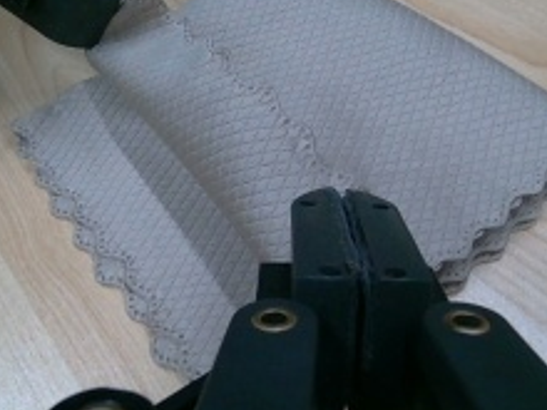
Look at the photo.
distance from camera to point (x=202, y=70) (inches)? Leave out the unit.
5.5
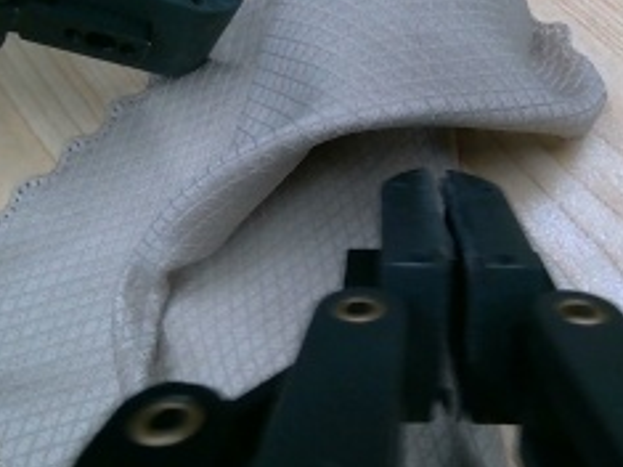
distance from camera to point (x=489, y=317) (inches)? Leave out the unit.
2.9
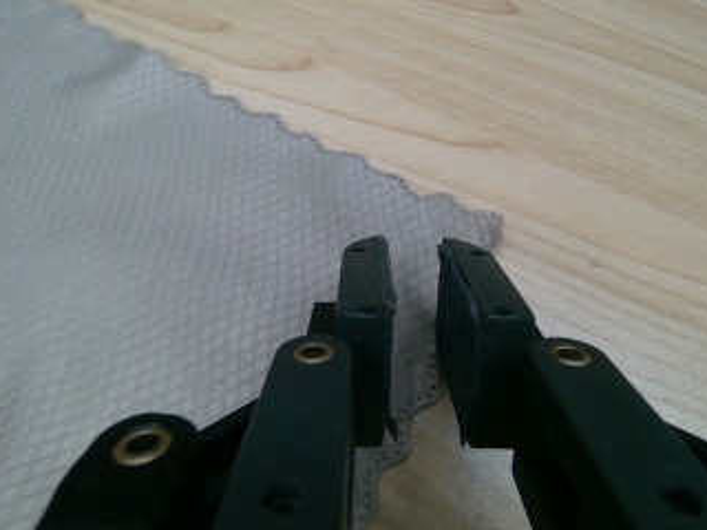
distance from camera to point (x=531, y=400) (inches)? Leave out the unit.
2.8
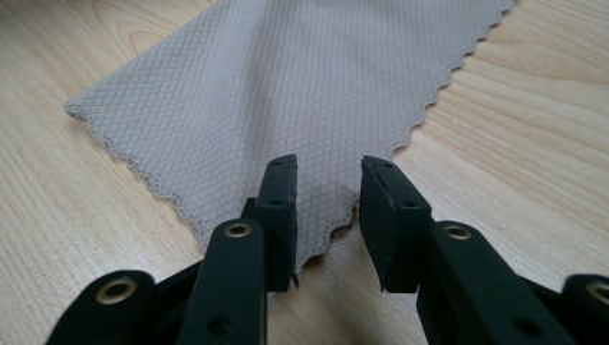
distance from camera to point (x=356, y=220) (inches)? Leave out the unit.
4.2
